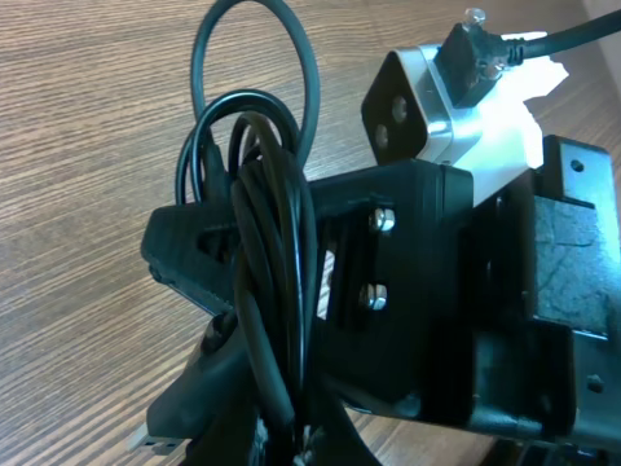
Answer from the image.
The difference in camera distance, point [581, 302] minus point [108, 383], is -4.9 in.
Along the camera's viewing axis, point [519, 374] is 3.4 in out.
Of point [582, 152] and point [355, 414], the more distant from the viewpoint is point [355, 414].
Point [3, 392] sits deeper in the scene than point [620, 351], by 4.0 in.
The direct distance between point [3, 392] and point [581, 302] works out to 9.0 in.
